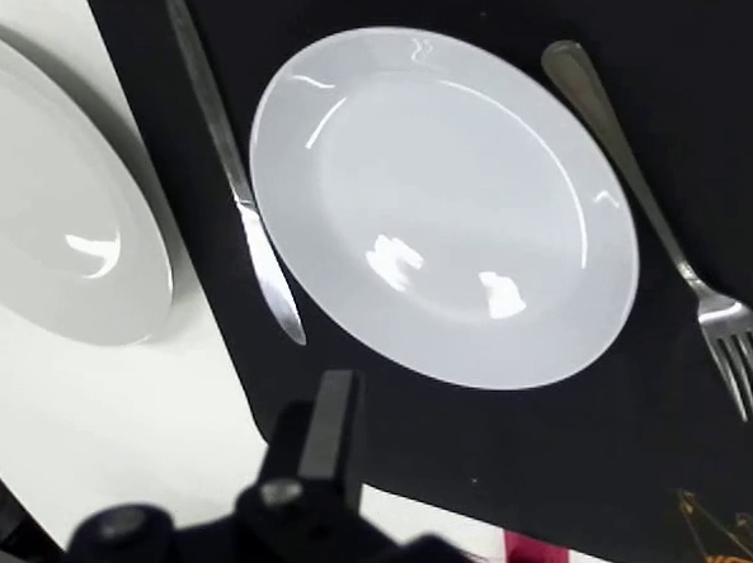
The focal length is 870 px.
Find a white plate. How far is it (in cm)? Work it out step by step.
Position in the image: (442, 199)
Edges: (271, 82), (617, 334)
Span in the image = sqrt((617 - 271)^2 + (334 - 82)^2) = 428 px
Actual span: about 19.0 cm
Depth = focal length * actual span / span in the image = 870 * 19.0 / 428 = 38.6 cm
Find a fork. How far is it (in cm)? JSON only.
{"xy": [729, 326], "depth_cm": 37.1}
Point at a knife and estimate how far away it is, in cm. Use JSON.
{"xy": [272, 282], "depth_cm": 50.1}
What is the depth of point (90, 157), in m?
0.49
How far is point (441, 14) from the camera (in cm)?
34.3
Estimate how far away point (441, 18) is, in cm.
34.4
